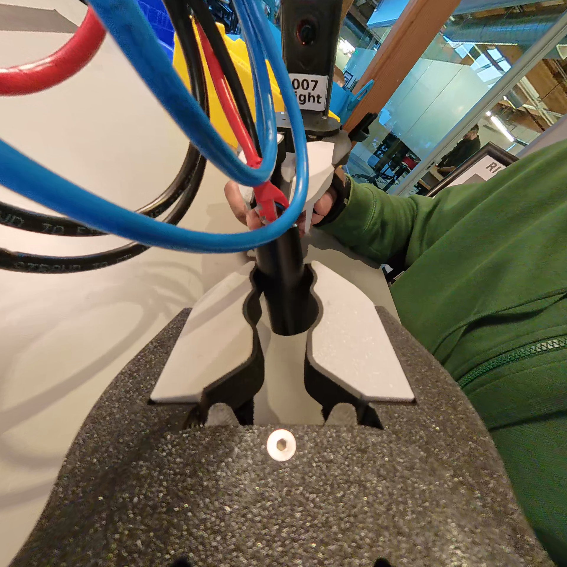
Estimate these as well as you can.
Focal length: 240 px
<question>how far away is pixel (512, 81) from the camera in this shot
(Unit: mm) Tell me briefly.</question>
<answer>Estimated at 2139 millimetres.</answer>
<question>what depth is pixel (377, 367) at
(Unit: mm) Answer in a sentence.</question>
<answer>It's roughly 70 millimetres from the lens.</answer>
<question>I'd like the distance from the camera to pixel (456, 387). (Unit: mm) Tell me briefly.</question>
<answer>65 millimetres.</answer>
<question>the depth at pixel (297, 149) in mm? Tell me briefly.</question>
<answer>Looks like 108 millimetres.</answer>
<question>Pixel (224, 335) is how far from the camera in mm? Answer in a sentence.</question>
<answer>I'd say 81 millimetres.</answer>
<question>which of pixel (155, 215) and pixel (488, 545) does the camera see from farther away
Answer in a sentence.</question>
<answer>It's pixel (155, 215).</answer>
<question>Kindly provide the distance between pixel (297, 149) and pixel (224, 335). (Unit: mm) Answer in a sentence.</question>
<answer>My estimate is 87 millimetres.</answer>
